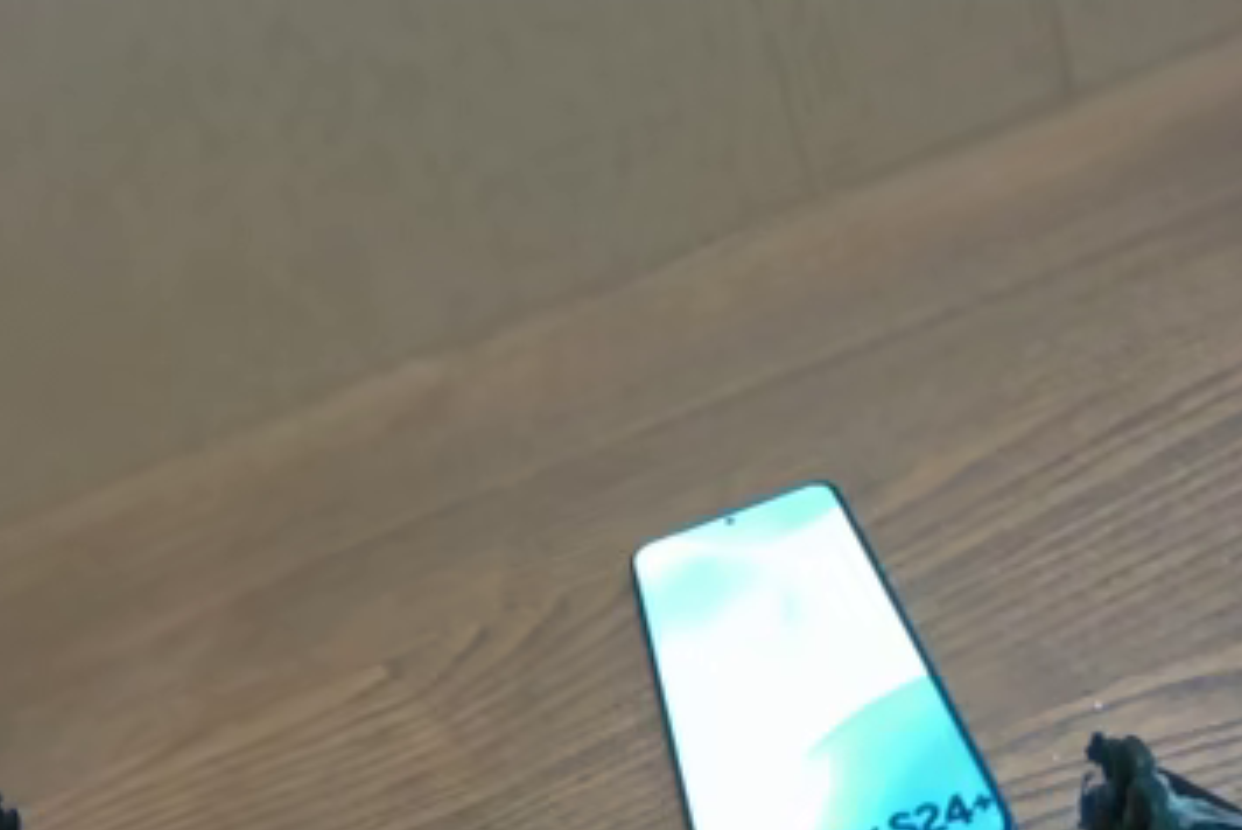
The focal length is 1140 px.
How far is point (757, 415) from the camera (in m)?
0.462
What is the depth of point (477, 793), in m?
0.343
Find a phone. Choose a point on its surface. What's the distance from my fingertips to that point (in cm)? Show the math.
Where the fingertips would meet: at (540, 814), depth ≈ 9.5 cm
Phone: at (841, 796), depth ≈ 28.3 cm
Ahead = object depth − fingertip depth = 28.3 − 9.5 = 18.8 cm
Right of the fingertips ≈ 7.3 cm
Down from the fingertips ≈ 6.2 cm
Straight-line distance = √(ahead² + right² + down²) = √(18.8² + 7.3² + 6.2²) = 21.1 cm
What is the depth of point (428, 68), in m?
0.575
